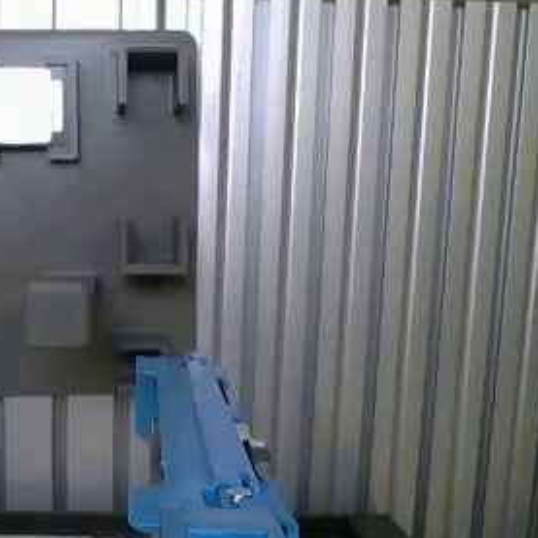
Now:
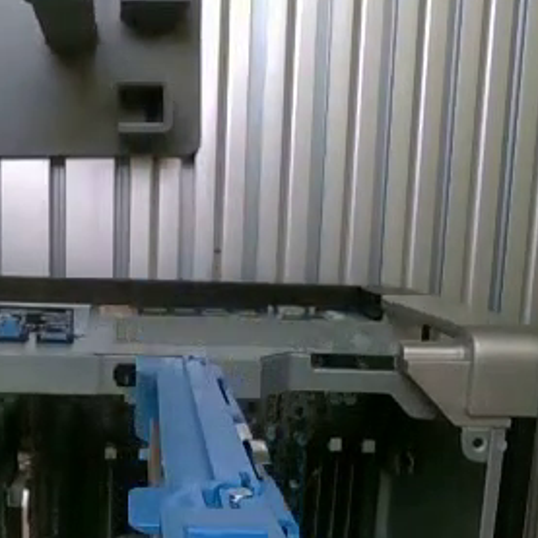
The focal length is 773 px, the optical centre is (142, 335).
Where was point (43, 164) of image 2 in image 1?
[46, 399]
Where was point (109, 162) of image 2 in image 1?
[109, 397]
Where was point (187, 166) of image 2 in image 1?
hidden
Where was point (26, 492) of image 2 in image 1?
out of view
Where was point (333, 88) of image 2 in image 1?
[323, 326]
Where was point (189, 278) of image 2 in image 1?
hidden
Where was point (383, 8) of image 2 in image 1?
[372, 251]
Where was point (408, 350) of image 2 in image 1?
out of view
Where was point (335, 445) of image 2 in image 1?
out of view
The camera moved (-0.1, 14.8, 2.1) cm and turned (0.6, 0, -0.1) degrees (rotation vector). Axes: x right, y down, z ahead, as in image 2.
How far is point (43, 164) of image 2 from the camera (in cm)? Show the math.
Same point in image 1: (46, 399)
Lens distortion: small
Corrected for the turn = (46, 399) rotated by (-0.6, 0, 0.1) degrees = (46, 407)
Disparity in y = 407 − 164 = 243 px
Pixels from centre = 407 − 335 = 72 px
Depth = (focal length × move down − pixels from centre × move ahead) ÷ disparity = (773 × 14.8 − 72 × 2.1) ÷ 243 = (11440.4 − 151.2) ÷ 243 = 11289.2 ÷ 243 = 46.5 cm
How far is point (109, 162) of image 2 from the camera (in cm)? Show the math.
Same point in image 1: (109, 397)
Lens distortion: small
Corrected for the turn = (109, 397) rotated by (-0.6, 0, 0.1) degrees = (109, 405)
Disparity in y = 405 − 162 = 243 px
Pixels from centre = 405 − 335 = 70 px
Depth = (focal length × move down − pixels from centre × move ahead) ÷ disparity = (773 × 14.8 − 70 × 2.1) ÷ 243 = (11440.4 − 147) ÷ 243 = 11293.4 ÷ 243 = 46.5 cm
